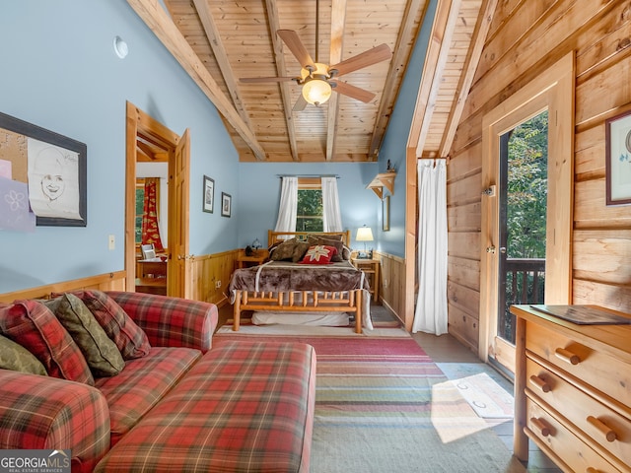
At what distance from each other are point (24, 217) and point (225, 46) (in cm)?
315

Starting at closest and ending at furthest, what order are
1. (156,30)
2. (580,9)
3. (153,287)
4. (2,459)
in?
1. (2,459)
2. (580,9)
3. (156,30)
4. (153,287)

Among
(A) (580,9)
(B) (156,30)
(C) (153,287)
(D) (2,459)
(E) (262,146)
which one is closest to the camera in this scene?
(D) (2,459)

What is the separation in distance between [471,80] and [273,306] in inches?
128

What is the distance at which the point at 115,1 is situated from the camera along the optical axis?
228 centimetres

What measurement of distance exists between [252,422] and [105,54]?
266cm

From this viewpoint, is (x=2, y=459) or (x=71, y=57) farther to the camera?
(x=71, y=57)

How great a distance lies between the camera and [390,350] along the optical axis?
2941 millimetres

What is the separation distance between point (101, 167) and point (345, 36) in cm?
308

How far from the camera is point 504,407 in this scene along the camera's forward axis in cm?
201

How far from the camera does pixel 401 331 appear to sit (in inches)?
137

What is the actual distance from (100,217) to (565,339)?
2.87 m

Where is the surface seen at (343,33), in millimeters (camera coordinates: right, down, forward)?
(326, -2362, 3424)

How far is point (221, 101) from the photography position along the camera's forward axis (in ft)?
11.7

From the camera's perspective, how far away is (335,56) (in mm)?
3354

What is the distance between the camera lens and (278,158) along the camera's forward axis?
232 inches

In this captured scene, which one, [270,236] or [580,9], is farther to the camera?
[270,236]

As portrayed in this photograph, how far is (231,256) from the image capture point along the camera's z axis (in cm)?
542

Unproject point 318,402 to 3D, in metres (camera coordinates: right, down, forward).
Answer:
(0.02, 1.16, 2.06)

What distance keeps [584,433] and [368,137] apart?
504 cm

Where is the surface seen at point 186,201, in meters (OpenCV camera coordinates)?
(-1.32, -0.36, 3.02)

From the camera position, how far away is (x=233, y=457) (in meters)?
0.91

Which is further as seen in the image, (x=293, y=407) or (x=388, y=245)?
(x=388, y=245)
